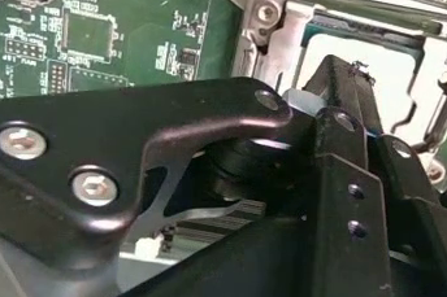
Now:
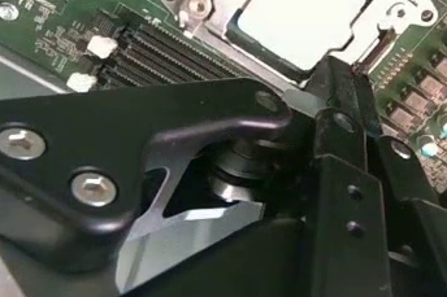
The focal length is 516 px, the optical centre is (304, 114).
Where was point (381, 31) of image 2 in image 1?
[444, 86]
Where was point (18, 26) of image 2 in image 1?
hidden
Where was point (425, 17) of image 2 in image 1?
out of view
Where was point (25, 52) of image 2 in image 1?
hidden
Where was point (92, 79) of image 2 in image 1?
[159, 238]
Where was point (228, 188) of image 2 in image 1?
moved
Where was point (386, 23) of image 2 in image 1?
out of view
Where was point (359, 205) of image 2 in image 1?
on the gripper
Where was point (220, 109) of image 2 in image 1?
on the gripper
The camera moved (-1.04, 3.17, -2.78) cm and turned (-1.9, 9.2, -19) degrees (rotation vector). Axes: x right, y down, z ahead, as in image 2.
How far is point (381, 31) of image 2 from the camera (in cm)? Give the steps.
Match in image 1: (444, 86)
Lens distortion: small
Without the rotation = (444, 86) rotated by (1.9, -9.2, 19) degrees = (364, 103)
Parallax in y = 103 − 31 = 72 px
Pixels from centre = 103 − 114 = -11 px
Depth = (focal length × move down − pixels from centre × move ahead) ÷ parallax = (516 × 3.17 − (-11) × (-2.78)) ÷ 72 = (1635.72 − 30.58) ÷ 72 = 1605.14 ÷ 72 = 22.3 cm
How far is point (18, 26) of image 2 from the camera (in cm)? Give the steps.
Match in image 1: hidden, so can't triangulate
Depth ≈ 22.4 cm
